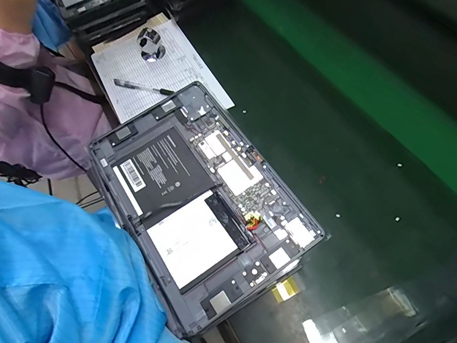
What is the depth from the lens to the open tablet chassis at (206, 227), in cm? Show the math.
Edges: (135, 116), (257, 297)
Actual span across the line of sight ≈ 25.2 cm
Apparent span = √((257 - 135)² + (297 - 116)²) = 218 px
Focal length ≈ 280 px
Distance from the camera = focal length · actual span / apparent span = 280 · 25.2 / 218 = 32.4 cm
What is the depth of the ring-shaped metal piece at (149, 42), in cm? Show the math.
Edges: (143, 28), (156, 61)
Actual span across the line of sight ≈ 7.5 cm
Apparent span = √((156 - 143)² + (61 - 28)²) = 35 px
Distance from the camera = focal length · actual span / apparent span = 280 · 7.5 / 35 = 60.0 cm
